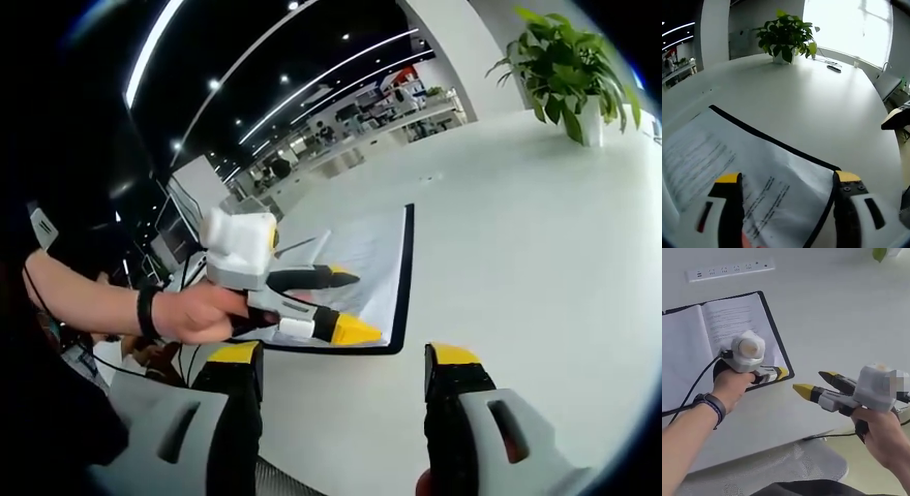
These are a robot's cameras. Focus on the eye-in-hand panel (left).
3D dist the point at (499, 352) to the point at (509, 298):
2.3in
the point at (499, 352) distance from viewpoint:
5.2in
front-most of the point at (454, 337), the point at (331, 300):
the point at (454, 337)
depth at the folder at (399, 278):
10.9in
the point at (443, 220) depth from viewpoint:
12.8in
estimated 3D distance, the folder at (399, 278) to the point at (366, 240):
5.3in
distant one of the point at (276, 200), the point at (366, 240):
the point at (276, 200)
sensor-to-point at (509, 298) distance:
6.5in
